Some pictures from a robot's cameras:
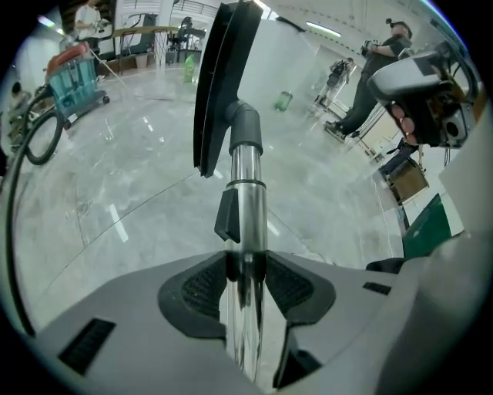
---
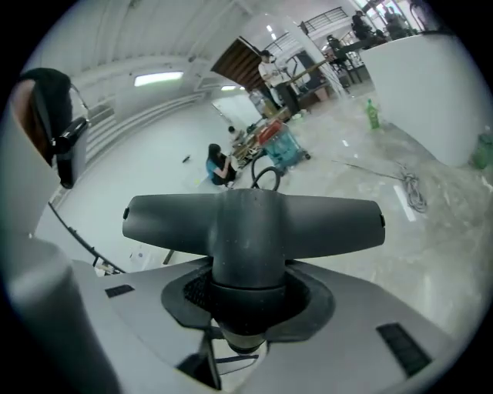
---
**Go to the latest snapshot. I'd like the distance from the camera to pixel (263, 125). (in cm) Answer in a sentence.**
The distance from the camera to pixel (263, 125) is 271.1cm.

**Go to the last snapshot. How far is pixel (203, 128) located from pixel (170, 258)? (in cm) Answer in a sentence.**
The real-world distance between pixel (203, 128) and pixel (170, 258) is approximately 340.6cm.

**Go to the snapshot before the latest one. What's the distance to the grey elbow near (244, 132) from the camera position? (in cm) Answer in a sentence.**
The camera is separated from the grey elbow near (244, 132) by 11.2cm.

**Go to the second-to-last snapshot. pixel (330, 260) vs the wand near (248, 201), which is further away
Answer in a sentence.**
Of pixel (330, 260) and the wand near (248, 201), the camera is farther from pixel (330, 260).

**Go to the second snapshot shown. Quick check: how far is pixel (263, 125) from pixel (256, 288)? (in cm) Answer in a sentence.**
The vector from pixel (263, 125) to pixel (256, 288) has a length of 330.5cm.

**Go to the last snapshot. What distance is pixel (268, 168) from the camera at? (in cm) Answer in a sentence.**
The distance from the camera to pixel (268, 168) is 97.4cm.

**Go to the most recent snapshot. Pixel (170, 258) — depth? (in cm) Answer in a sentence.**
The z-distance from the camera to pixel (170, 258) is 179.8cm.

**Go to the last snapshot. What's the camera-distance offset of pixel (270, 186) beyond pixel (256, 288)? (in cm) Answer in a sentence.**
From the viewpoint, pixel (270, 186) is farther than pixel (256, 288) by approximately 97.5cm.

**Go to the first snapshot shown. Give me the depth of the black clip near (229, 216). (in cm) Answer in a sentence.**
The black clip near (229, 216) sits 9.8cm from the camera.

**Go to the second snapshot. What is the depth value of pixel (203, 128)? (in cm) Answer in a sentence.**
The scene depth at pixel (203, 128) is 300.4cm.

